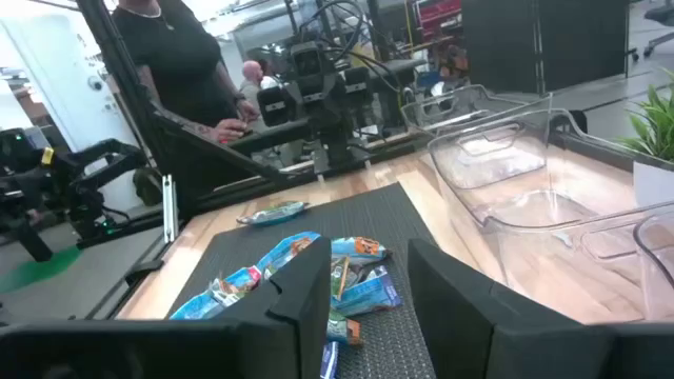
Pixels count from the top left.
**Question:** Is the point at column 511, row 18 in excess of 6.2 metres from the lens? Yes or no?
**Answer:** no

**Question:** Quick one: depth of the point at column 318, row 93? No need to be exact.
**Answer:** 57 centimetres

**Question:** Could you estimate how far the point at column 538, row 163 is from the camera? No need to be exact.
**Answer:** 53 centimetres

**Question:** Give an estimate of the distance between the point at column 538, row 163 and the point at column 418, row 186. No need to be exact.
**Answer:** 19 centimetres

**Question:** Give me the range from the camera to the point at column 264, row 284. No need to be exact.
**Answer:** 7 centimetres

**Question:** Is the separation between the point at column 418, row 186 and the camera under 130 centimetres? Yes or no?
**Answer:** yes

